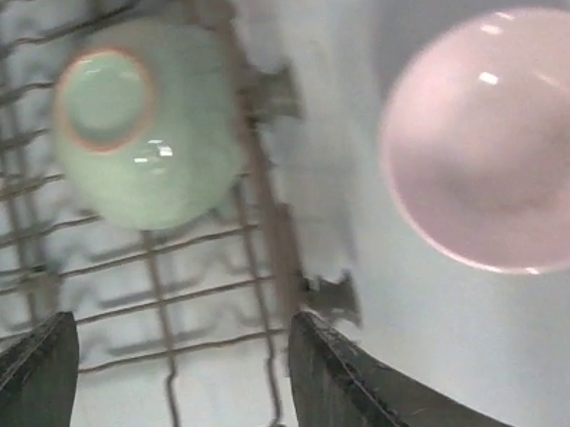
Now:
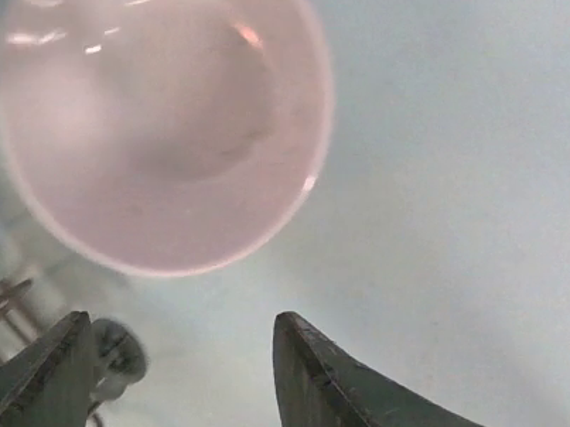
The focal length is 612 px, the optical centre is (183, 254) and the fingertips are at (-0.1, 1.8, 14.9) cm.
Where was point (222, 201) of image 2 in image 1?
[491, 235]
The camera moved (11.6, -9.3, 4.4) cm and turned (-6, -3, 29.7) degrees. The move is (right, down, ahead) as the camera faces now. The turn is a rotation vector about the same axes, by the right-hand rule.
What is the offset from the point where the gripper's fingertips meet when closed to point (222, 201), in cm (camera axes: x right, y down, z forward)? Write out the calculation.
Match in image 1: (491, 235)
Lens distortion: small
Without the rotation = (491, 235) rotated by (6, 3, -29.7) degrees = (469, 5)
Shift in x = 469 - 222 = 247 px
Pixels from centre = 469 - 183 = 286 px
Depth = (focal length * move right - pixels from centre * move ahead) / shift = (612 * 11.6 - 286 * 4.4) / 247 = (7099.2 - 1258.4) / 247 = 5840.8 / 247 = 23.6 cm
Right of the camera = (x - centre x) * depth / focal length = (222 - 183) * 23.6 / 612 = 1.5 cm
Down from the camera = (y - centre y) * depth / focal length = (201 - 254) * 23.6 / 612 = -2.0 cm
Offset = (right, down, depth) - fingertips = (1.5, -2.0, 23.6) - (-0.1, 1.8, 14.9) = (1.6, -3.8, 8.7) cm
Would closing now pinch that exact spot? no
